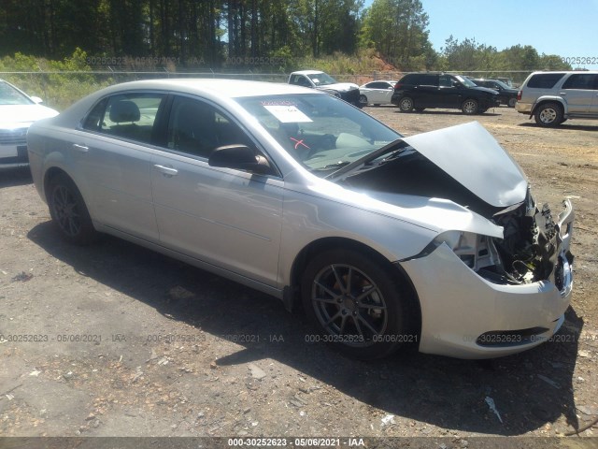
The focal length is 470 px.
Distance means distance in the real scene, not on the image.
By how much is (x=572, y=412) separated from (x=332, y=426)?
1322mm

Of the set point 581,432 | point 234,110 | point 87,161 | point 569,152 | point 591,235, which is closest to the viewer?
point 581,432

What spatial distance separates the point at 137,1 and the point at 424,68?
36.6m

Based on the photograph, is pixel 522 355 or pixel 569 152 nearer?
pixel 522 355

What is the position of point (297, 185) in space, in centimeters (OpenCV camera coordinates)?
(-1, -25, 304)

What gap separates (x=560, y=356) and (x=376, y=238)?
1544 mm

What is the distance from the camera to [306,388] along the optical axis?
2.77m

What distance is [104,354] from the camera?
3.10 metres

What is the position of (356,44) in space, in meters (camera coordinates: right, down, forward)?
(9.02, -28.23, 74.19)

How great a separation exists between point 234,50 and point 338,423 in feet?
195

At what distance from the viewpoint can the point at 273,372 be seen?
2904mm

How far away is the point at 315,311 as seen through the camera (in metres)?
3.10

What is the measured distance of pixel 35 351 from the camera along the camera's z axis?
3133 millimetres

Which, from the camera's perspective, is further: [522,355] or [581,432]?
[522,355]

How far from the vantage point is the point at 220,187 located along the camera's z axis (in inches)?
132

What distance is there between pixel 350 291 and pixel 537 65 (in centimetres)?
6456

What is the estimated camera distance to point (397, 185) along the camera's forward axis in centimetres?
297

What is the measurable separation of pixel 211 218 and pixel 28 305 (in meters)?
1.67

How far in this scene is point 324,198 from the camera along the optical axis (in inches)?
115

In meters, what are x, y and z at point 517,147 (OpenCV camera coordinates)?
(5.25, -1.86, 11.38)

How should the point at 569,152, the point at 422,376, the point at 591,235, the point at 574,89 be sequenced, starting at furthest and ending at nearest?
1. the point at 574,89
2. the point at 569,152
3. the point at 591,235
4. the point at 422,376

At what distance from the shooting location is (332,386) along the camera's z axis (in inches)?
109

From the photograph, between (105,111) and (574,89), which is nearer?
(105,111)
